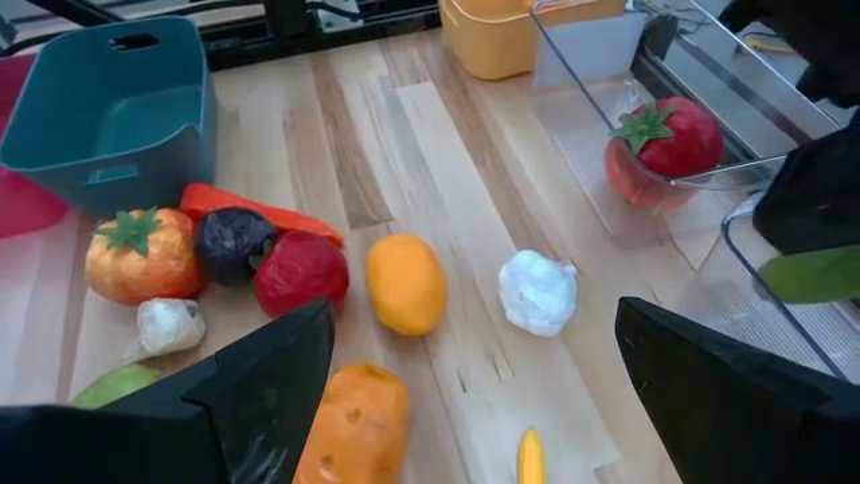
How far left or right of the fingertips is the garlic at column 535, row 283? (Unit: cm) No need to be exact. Use a full sentence.
Centering the tool tip on the garlic at column 535, row 283 calls for a sideways translation of 6 centimeters right.
Would a move to the left bring the gripper in line with the red fruit at column 303, row 274?
yes
What's the forward offset of the red fruit at column 303, row 274 from the fingertips along the tool axis? (Unit: cm) No need to be exact. Use a full sentence.
The gripper's remaining advance to be level with the red fruit at column 303, row 274 is 17 centimeters.
Ignoring left-right and up-down, how far ahead of the fingers along the gripper's pointing direction is the garlic at column 535, row 283? (Unit: cm) No need to be exact. Use a full sentence.
The garlic at column 535, row 283 lies ahead of the gripper tips, along the gripper axis, by 18 centimeters.
